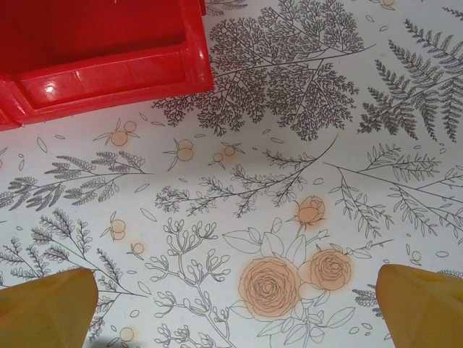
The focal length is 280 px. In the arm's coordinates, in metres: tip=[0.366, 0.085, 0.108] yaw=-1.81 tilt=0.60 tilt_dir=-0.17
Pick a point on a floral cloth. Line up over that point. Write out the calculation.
Floral cloth: pixel (235, 214)
Spot straight below the gripper: (242, 250)
Gap right in the picture ≈ -0.004 m
Gap up in the picture ≈ 0.024 m
Picture right, in the arm's axes = (cos(yaw), sin(yaw)) = (cos(-1.81), sin(-1.81)) = (-0.237, -0.972)
Picture up, in the arm's axes = (-sin(yaw), cos(yaw)) = (0.972, -0.237)
Move = gap right · picture right + gap up · picture up = -0.004 · (-0.237, -0.972) + 0.024 · (0.972, -0.237) = (0.024, -0.002) m
Goal = tip + move = (0.366, 0.085) + (0.024, -0.002) = (0.390, 0.083) m
Distance to move = √(0.024² + (-0.002)²) = 0.024 m
Lined up before the move (within 0.02 m)? 0.024 ≥ 0.02, so no
